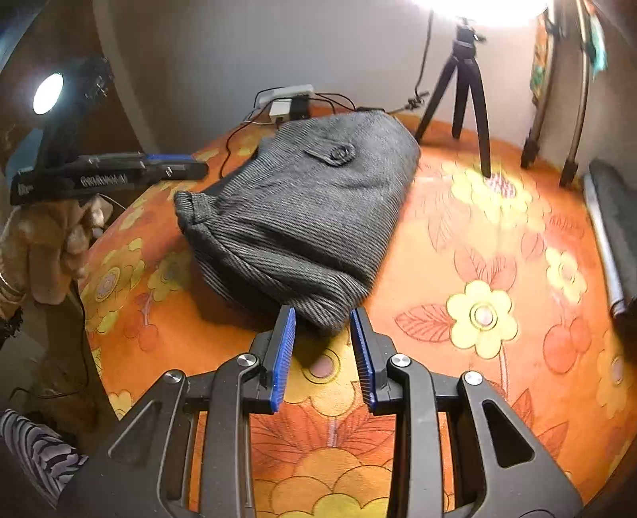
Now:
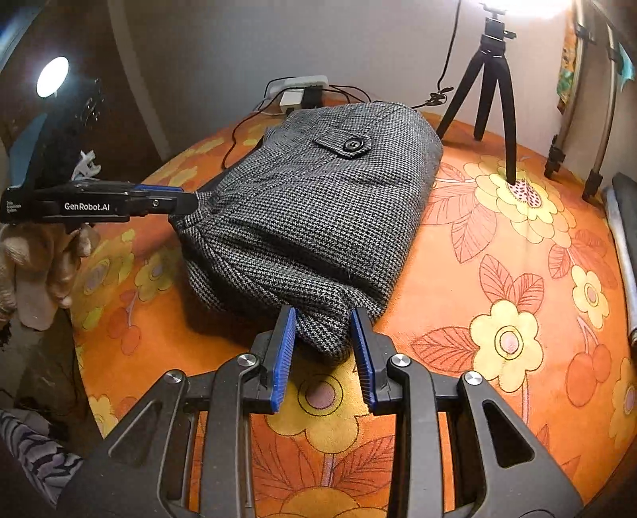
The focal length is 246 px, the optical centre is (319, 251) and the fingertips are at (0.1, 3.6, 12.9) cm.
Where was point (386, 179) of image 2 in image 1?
[368, 182]
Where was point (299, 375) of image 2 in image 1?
[301, 351]
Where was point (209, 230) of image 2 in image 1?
[217, 227]
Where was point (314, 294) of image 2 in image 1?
[312, 280]
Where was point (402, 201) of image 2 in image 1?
[383, 200]
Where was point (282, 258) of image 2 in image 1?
[283, 250]
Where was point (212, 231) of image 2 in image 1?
[221, 229]
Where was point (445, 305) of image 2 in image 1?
[423, 285]
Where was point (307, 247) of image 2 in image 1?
[305, 241]
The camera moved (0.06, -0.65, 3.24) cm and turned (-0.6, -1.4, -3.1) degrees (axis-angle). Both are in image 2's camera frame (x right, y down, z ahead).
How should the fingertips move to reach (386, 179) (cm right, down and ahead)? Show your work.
Same point in image 1: (368, 182)
Lens distortion: small
With the camera's turn undone = (368, 182) rotated by (0.6, 1.4, 3.1) degrees = (378, 182)
Parallax in x = 378 - 386 = -8 px, too small to triangulate
Depth by eye: about 17.0 cm
Right of the camera: about 4.9 cm
Down from the camera: about -5.3 cm
From the fingertips = (right, down, depth) - fingertips = (4.9, -5.3, 17.0) - (0.1, 3.6, 12.9) = (4.8, -8.9, 4.1) cm
Between the fingers? no
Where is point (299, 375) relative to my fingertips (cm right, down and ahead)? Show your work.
Same point in image 1: (301, 351)
Lens distortion: too large to triangulate
Depth by eye: about 13.6 cm
Right of the camera: about -1.3 cm
Down from the camera: about 7.6 cm
From the fingertips = (right, down, depth) - fingertips = (-1.3, 7.6, 13.6) - (0.1, 3.6, 12.9) = (-1.4, 4.0, 0.7) cm
Between the fingers? no
